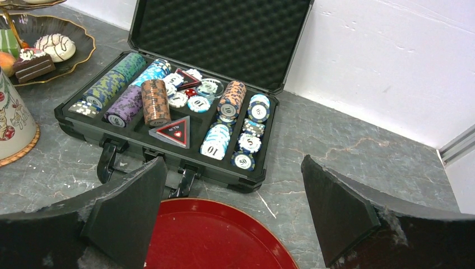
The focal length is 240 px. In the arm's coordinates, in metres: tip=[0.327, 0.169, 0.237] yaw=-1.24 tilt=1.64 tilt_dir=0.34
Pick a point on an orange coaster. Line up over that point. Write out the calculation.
Orange coaster: pixel (15, 157)
Going straight down, the gripper lands at: (199, 265)
Gap right in the picture ≈ -0.281 m
Gap up in the picture ≈ 0.125 m
Picture right, in the arm's axes = (cos(yaw), sin(yaw)) = (cos(-1.24), sin(-1.24)) = (0.325, -0.946)
Picture up, in the arm's axes = (-sin(yaw), cos(yaw)) = (0.946, 0.325)
Move = gap right * picture right + gap up * picture up = -0.281 * (0.325, -0.946) + 0.125 * (0.946, 0.325) = (0.027, 0.306) m
Goal = tip + move = (0.327, 0.169) + (0.027, 0.306) = (0.354, 0.475) m
Length of the move = sqrt(0.027^2 + 0.306^2) = 0.307 m
Lined up already (within 0.02 m)? 0.307 >= 0.02, so no
